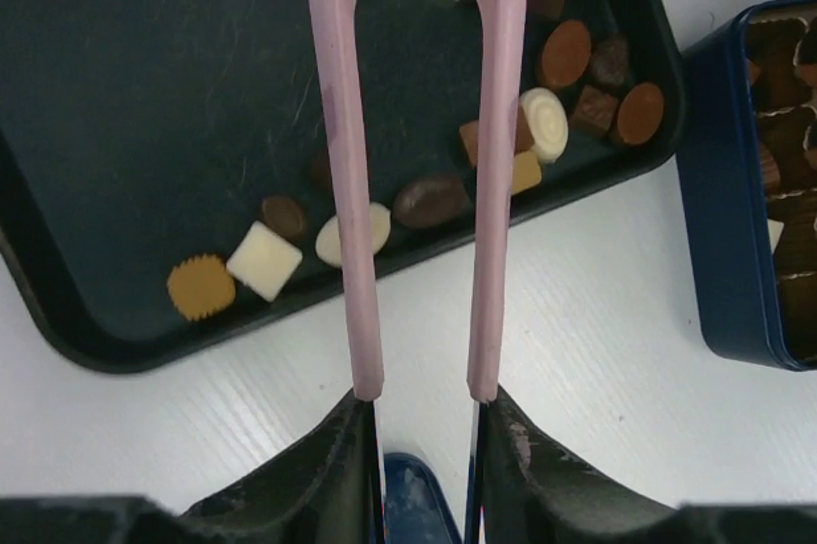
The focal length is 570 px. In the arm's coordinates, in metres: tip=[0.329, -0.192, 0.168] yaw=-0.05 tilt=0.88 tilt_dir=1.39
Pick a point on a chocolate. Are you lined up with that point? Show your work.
Chocolate: at (432, 201)
Spot straight below the gripper: (385, 349)
Gap right in the image ≈ 0.025 m
Gap up in the image ≈ 0.078 m
Image right, in the arm's axes = (cos(yaw), sin(yaw)) = (cos(-0.05), sin(-0.05)) = (0.999, -0.050)
Image up, in the arm's axes = (-sin(yaw), cos(yaw)) = (0.050, 0.999)
Move = gap right · image right + gap up · image up = 0.025 · (0.999, -0.050) + 0.078 · (0.050, 0.999) = (0.029, 0.077) m
Goal = tip + move = (0.329, -0.192) + (0.029, 0.077) = (0.358, -0.115) m
Distance to move = √(0.029² + 0.077²) = 0.082 m
Lined up (within 0.02 m)? 0.082 ≥ 0.02, so no
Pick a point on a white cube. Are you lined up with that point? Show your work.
White cube: at (264, 261)
Spot straight below the gripper: (385, 349)
Gap right in the image ≈ -0.061 m
Gap up in the image ≈ 0.047 m
Image right, in the arm's axes = (cos(yaw), sin(yaw)) = (cos(-0.05), sin(-0.05)) = (0.999, -0.050)
Image up, in the arm's axes = (-sin(yaw), cos(yaw)) = (0.050, 0.999)
Move = gap right · image right + gap up · image up = -0.061 · (0.999, -0.050) + 0.047 · (0.050, 0.999) = (-0.059, 0.050) m
Goal = tip + move = (0.329, -0.192) + (-0.059, 0.050) = (0.270, -0.142) m
Distance to move = √((-0.059)² + 0.050²) = 0.077 m
Lined up (within 0.02 m)? 0.077 ≥ 0.02, so no
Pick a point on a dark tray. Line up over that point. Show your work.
Dark tray: at (127, 111)
Spot straight below the gripper: (385, 349)
Gap right in the image ≈ -0.125 m
Gap up in the image ≈ 0.119 m
Image right, in the arm's axes = (cos(yaw), sin(yaw)) = (cos(-0.05), sin(-0.05)) = (0.999, -0.050)
Image up, in the arm's axes = (-sin(yaw), cos(yaw)) = (0.050, 0.999)
Move = gap right · image right + gap up · image up = -0.125 · (0.999, -0.050) + 0.119 · (0.050, 0.999) = (-0.119, 0.125) m
Goal = tip + move = (0.329, -0.192) + (-0.119, 0.125) = (0.210, -0.067) m
Distance to move = √((-0.119)² + 0.125²) = 0.173 m
Lined up before moving (within 0.02 m)? 0.173 ≥ 0.02, so no
